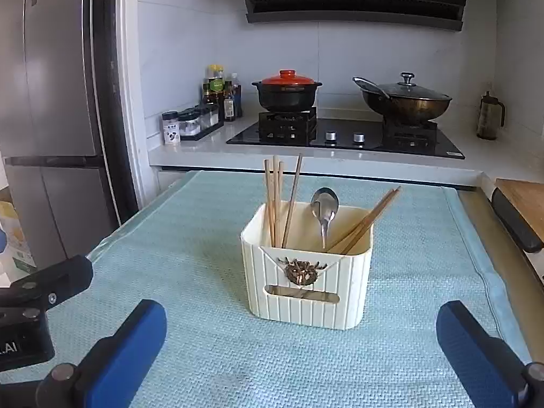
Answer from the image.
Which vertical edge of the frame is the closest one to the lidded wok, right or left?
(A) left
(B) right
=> (B) right
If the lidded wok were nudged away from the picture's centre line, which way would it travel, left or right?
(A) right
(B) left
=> (A) right
